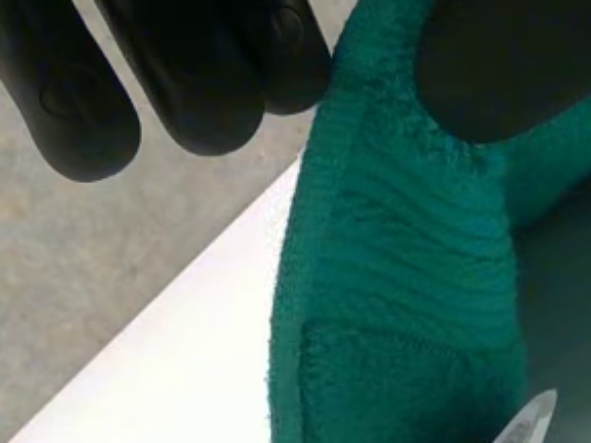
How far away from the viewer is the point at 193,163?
2.259 feet

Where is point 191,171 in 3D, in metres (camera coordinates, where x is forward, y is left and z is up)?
(0.689, 0.088, 0.044)

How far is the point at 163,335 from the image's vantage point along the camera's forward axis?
0.618 metres

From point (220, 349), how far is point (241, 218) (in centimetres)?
19.4

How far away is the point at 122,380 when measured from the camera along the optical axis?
0.603 metres

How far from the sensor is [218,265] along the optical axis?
647mm

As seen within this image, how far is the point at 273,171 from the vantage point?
71.1cm

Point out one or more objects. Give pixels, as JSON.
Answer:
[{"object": "towel", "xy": [401, 343]}]

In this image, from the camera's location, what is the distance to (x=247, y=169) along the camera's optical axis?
0.704 metres

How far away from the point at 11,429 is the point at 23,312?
0.330 feet

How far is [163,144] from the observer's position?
0.678m

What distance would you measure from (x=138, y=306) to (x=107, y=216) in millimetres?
83

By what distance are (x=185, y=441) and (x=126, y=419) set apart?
3.93 inches

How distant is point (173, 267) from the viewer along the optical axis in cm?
70.0

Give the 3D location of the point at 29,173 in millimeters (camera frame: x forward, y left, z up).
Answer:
(650, 214, 39)
